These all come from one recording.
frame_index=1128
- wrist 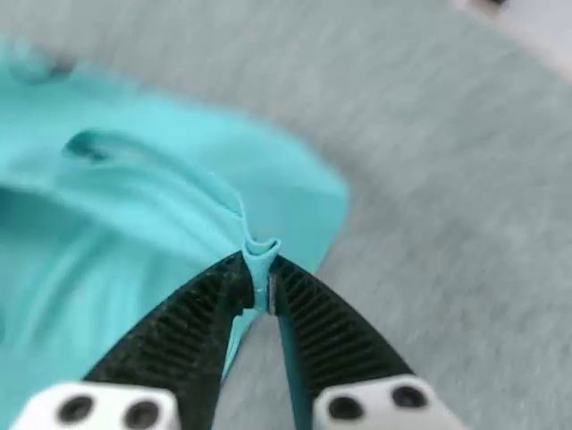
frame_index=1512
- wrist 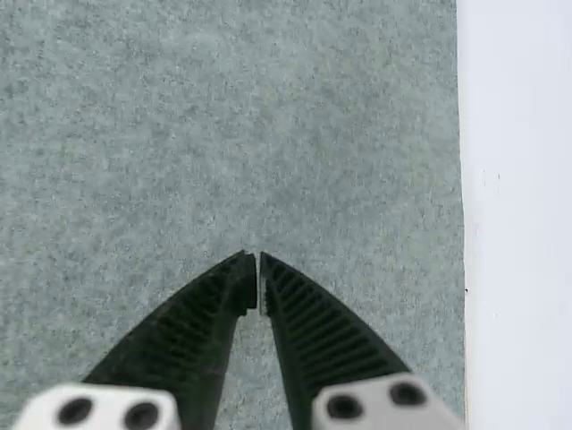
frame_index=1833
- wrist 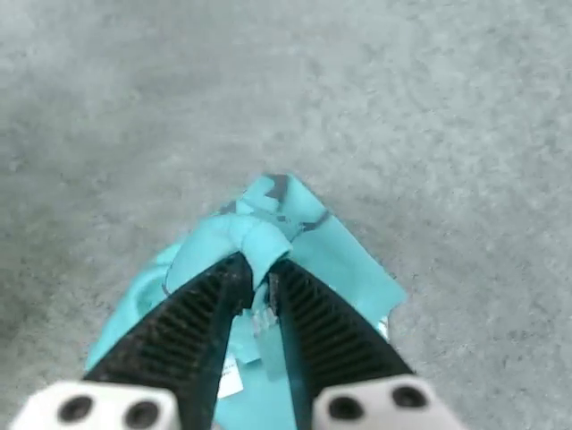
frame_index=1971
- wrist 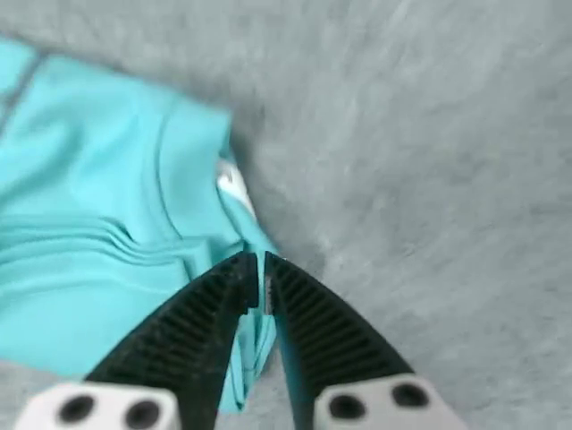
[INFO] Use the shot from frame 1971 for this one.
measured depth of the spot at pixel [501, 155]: 163 mm
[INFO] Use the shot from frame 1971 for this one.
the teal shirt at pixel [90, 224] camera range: 159 mm
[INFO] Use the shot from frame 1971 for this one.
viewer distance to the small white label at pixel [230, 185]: 153 mm
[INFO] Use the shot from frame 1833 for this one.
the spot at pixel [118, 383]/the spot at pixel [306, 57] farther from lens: The spot at pixel [306, 57]
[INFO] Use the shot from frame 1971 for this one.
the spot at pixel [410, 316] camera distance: 187 mm
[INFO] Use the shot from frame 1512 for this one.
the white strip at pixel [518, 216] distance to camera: 387 mm
